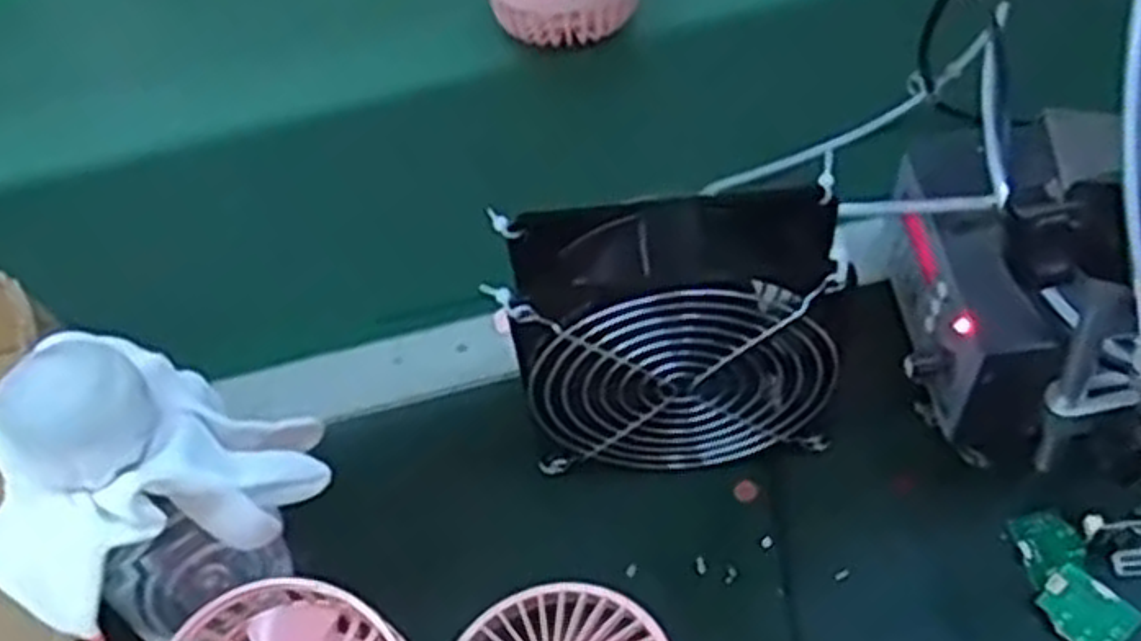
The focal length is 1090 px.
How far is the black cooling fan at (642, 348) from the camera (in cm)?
42.4
